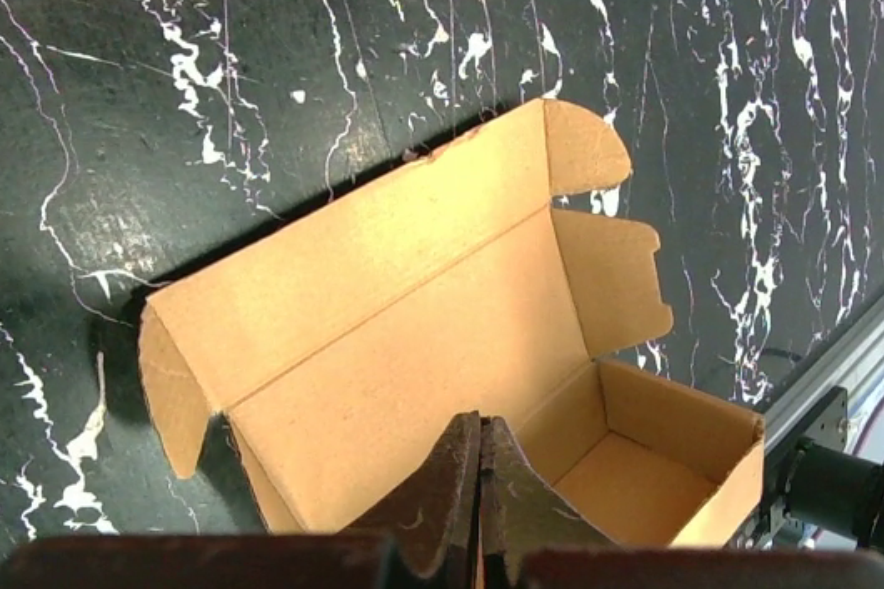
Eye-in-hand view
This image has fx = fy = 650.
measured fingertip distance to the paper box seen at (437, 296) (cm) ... 13.5
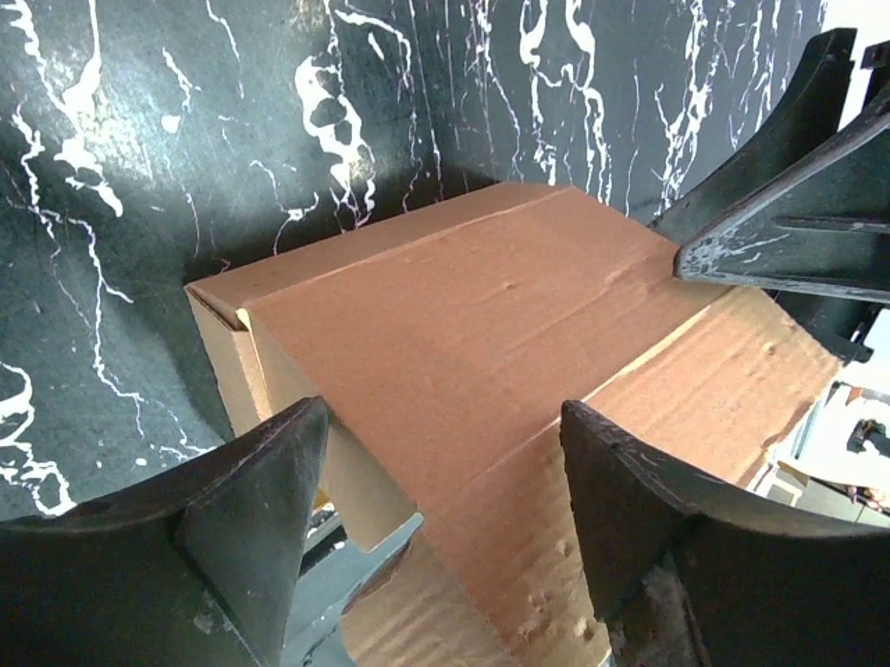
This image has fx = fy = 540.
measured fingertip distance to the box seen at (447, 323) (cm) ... 4.0
